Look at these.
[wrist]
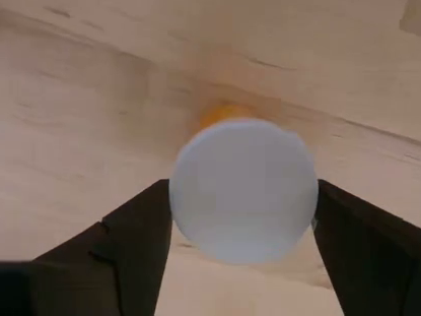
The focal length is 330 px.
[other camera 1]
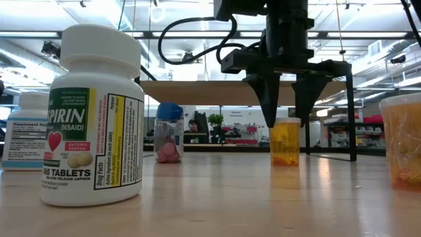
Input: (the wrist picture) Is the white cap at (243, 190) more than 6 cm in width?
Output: No.
